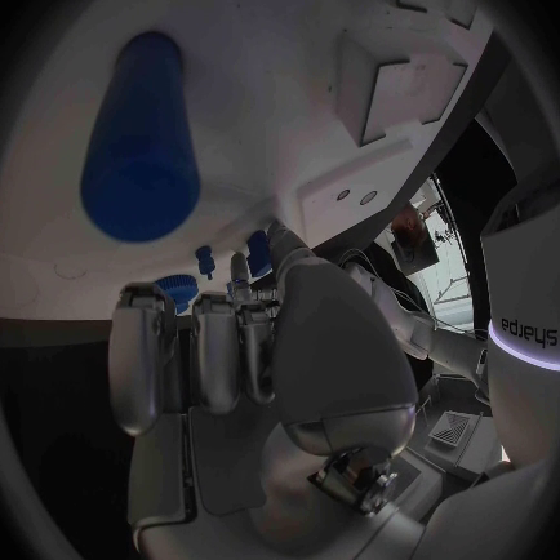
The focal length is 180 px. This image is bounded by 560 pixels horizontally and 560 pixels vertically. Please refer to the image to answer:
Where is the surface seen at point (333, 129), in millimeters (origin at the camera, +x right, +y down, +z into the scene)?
(31, -69, 83)

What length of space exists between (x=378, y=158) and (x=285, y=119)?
9.2 centimetres

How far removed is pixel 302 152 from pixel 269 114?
0.035 metres

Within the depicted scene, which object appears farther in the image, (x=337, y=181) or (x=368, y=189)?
(x=368, y=189)

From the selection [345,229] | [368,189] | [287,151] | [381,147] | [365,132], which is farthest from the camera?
[345,229]

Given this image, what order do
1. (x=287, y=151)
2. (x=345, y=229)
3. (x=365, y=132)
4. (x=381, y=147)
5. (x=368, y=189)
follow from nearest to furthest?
(x=365, y=132) < (x=287, y=151) < (x=381, y=147) < (x=368, y=189) < (x=345, y=229)

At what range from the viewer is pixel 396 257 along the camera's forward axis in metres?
1.504

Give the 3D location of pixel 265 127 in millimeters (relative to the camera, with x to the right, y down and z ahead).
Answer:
(-7, -56, 68)

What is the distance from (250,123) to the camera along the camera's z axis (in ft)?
0.208

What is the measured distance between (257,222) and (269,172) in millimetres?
39

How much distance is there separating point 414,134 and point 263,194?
14.2 centimetres

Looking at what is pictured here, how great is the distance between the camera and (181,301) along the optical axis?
6.24 inches

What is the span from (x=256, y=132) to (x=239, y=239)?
0.253 ft

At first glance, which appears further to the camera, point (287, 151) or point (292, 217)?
point (292, 217)

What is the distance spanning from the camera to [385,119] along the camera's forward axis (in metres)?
0.061

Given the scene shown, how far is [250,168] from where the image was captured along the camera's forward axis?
0.286 ft

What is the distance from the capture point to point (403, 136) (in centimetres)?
10.4

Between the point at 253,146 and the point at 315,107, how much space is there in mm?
34

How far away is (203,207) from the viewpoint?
95 millimetres

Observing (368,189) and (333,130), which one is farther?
(368,189)

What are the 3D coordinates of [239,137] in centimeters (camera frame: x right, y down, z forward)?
(-1.8, -5.2, 6.7)

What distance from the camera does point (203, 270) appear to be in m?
0.134

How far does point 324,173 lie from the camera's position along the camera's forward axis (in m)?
0.118
